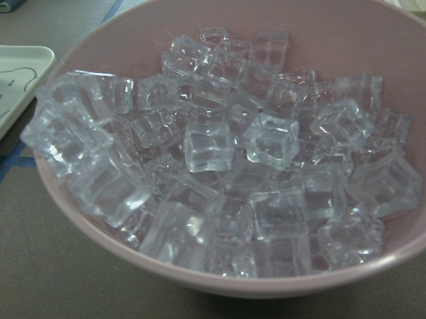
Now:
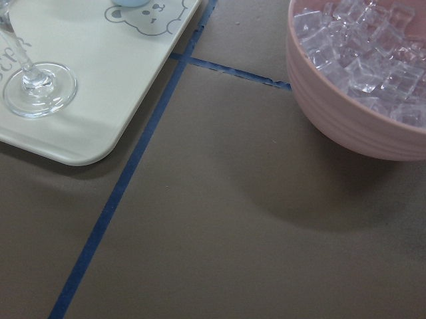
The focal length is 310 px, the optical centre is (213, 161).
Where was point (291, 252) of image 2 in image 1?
out of view
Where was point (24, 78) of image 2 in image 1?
out of view
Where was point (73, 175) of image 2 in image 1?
out of view
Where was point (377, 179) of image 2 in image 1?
[278, 308]
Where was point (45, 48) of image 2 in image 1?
out of view
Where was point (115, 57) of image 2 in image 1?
out of view
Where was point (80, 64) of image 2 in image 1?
out of view
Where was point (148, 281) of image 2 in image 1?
out of view
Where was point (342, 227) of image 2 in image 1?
out of view
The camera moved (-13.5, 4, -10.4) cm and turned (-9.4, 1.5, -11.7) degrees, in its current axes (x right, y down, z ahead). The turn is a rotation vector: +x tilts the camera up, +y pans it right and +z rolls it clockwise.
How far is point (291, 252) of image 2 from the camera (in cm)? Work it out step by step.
Match in image 1: out of view, so can't triangulate
Depth ≈ 25.1 cm
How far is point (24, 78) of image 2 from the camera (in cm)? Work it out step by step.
Match in image 1: out of view, so can't triangulate
Depth ≈ 30.1 cm
